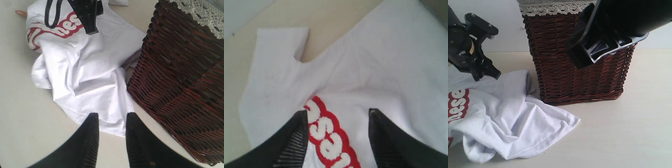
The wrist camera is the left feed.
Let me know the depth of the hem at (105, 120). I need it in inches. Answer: ~17.6 in
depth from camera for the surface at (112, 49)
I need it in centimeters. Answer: ~50.7 cm
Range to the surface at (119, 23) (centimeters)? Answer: ~57.6 cm
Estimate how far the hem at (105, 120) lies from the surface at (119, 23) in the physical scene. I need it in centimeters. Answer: ~32.1 cm
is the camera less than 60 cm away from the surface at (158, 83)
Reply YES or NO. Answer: YES
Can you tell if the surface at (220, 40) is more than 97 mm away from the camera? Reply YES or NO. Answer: YES
